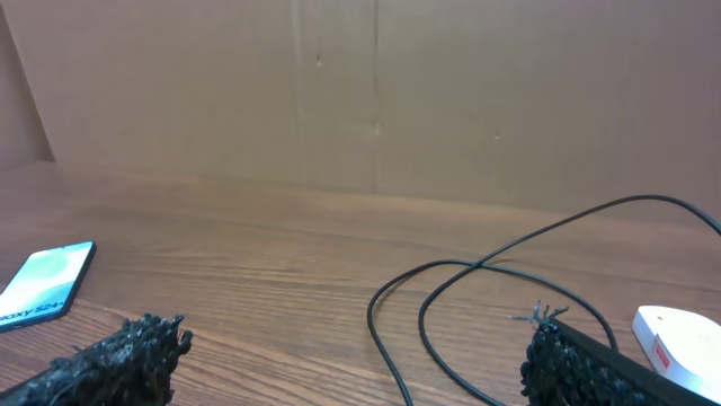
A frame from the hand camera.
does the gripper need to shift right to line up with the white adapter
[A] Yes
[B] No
A
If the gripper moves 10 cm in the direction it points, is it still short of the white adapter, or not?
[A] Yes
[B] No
A
